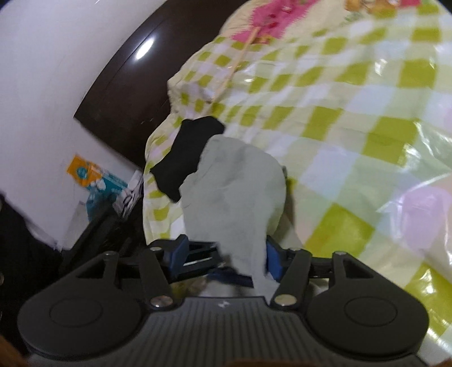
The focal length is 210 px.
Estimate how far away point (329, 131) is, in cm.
23.6
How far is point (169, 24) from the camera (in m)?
0.86
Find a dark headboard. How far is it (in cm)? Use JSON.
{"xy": [126, 102], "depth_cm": 95.1}
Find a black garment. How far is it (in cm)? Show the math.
Position in the image: (181, 161)
Edges: (160, 191), (209, 116)
Size in pixels = sqrt((209 - 160)**2 + (191 - 116)**2) = 90 px
Actual size ~ 24.7 cm
Depth = focal length * actual size / size in pixels = 210 * 24.7 / 90 = 57.6 cm
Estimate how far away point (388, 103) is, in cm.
17.3
